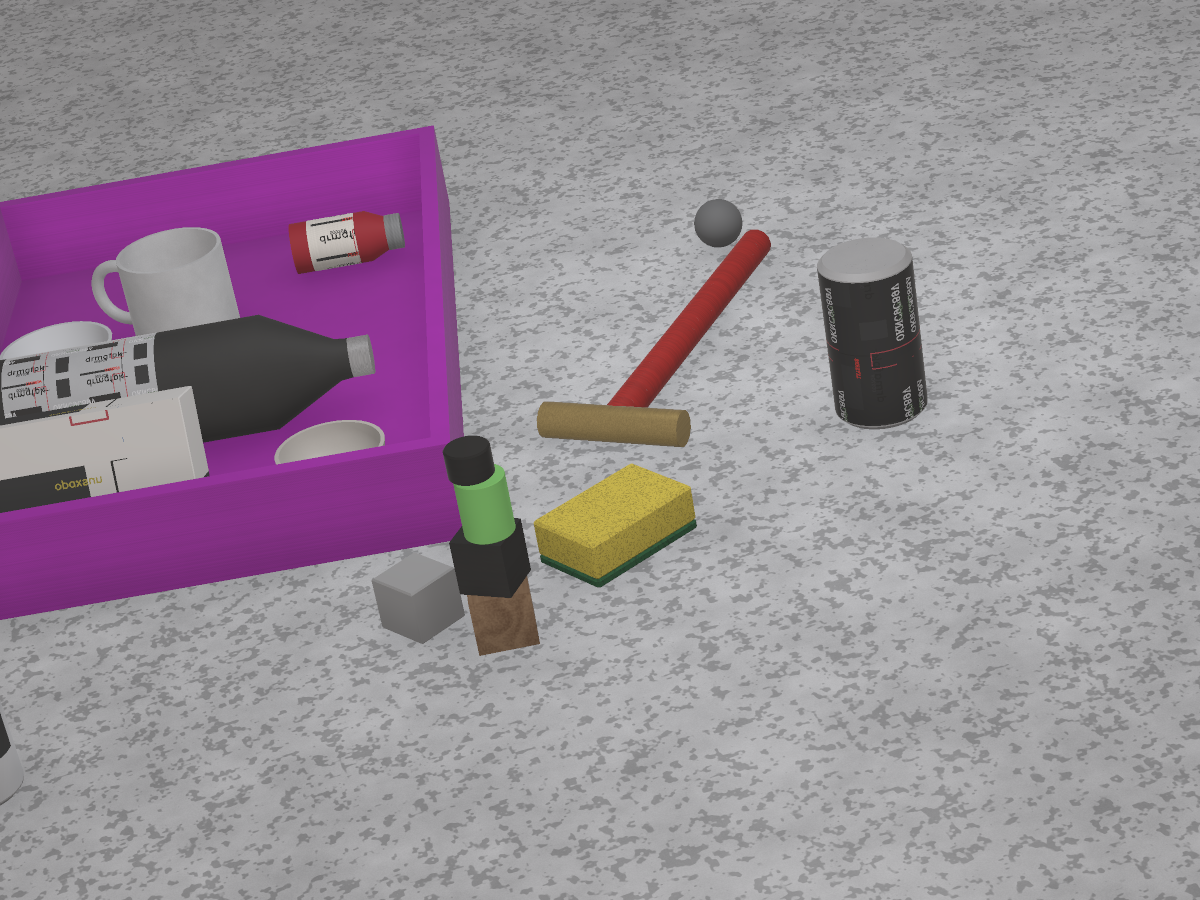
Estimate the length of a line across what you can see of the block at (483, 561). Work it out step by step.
True size ≈ 4.7 cm
Opposite edges: (454, 566), (527, 555)
Size in the image = sqrt((527 - 454)^2 + (566 - 555)^2) = 74 px
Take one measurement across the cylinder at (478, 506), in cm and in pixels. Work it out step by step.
True size ≈ 3.2 cm
Opposite edges: (459, 511), (509, 500)
Size in the image = sqrt((509 - 459)^2 + (511 - 500)^2) = 51 px
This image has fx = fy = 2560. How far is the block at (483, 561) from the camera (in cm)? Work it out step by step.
Depth = focal length * true size / size in the image = 2560 * 4.7 / 74 = 162.6 cm
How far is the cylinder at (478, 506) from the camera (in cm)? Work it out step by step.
Depth = focal length * true size / size in the image = 2560 * 3.2 / 51 = 160.6 cm
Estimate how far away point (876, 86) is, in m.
2.376
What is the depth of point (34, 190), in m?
2.484
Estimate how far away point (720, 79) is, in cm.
245.5
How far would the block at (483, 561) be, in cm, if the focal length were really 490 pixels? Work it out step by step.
Depth = focal length * true size / size in the image = 490 * 4.7 / 74 = 31.1 cm
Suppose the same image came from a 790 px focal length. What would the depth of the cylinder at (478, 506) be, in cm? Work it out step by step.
Depth = focal length * true size / size in the image = 790 * 3.2 / 51 = 49.6 cm
